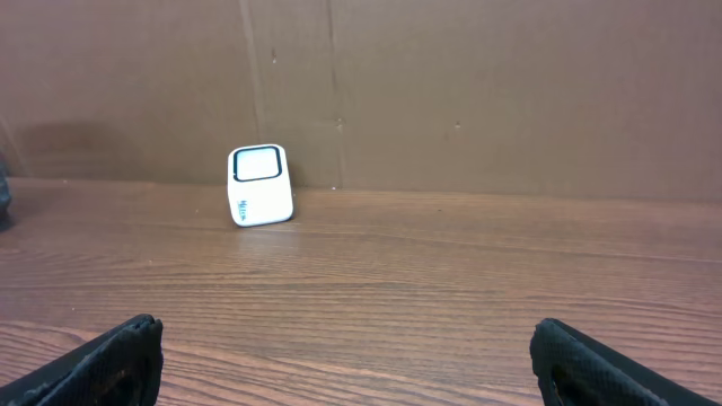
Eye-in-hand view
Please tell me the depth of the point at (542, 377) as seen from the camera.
3.6 inches
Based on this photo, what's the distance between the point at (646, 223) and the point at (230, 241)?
22.6 inches
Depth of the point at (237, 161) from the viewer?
22.5 inches
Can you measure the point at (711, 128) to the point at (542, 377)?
24.6 inches
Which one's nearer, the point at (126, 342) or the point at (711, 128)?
the point at (126, 342)
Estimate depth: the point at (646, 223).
19.6 inches
